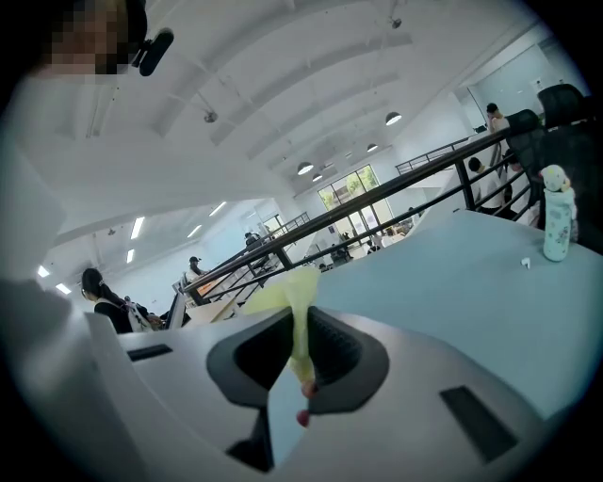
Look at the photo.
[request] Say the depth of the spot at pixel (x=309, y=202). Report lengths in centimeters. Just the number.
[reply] 689.2
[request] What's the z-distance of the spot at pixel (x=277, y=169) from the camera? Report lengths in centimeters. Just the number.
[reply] 604.2
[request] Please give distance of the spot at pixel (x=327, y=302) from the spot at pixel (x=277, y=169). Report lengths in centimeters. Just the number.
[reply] 648.7
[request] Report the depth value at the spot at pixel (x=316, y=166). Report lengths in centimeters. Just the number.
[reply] 628.7
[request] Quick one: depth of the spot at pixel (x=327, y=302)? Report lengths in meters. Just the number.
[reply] 0.510
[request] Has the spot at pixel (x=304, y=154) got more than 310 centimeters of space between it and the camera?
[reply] Yes.
